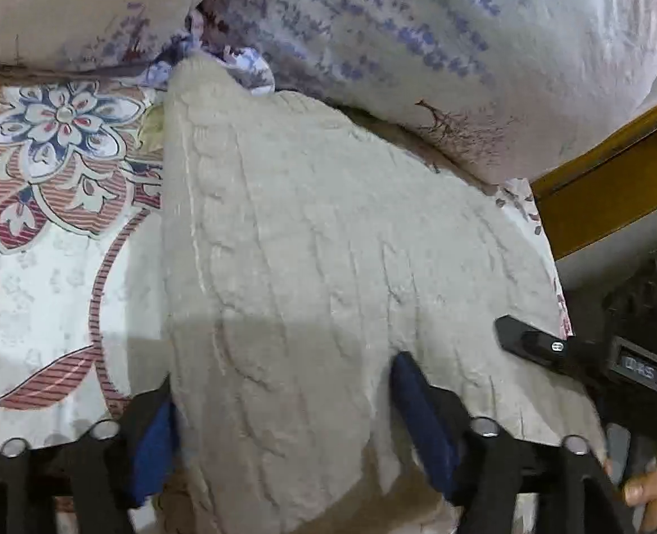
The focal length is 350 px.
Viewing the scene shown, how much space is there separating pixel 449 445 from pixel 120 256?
0.119 meters

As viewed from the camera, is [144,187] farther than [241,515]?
Yes

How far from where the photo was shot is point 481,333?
151mm

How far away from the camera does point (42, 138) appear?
9.9 centimetres

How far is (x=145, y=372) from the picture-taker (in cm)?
9.8

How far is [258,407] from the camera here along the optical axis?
87 mm

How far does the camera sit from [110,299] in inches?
3.89

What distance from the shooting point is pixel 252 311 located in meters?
0.098

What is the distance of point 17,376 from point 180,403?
5.6 centimetres

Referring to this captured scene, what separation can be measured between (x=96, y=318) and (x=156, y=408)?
0.042m

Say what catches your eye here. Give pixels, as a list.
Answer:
- cream cable-knit sweater (314,257)

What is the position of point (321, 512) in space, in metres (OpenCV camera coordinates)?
(0.000, 0.072, 0.083)

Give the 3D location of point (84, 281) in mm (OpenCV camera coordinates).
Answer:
(-81, 5, 95)

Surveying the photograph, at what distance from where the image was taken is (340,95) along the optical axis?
0.696 feet

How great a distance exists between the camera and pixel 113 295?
100 mm

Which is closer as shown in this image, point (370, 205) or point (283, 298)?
point (283, 298)

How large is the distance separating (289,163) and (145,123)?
0.069 m

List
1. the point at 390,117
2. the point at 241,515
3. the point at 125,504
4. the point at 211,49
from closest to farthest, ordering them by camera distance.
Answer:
1. the point at 125,504
2. the point at 241,515
3. the point at 211,49
4. the point at 390,117
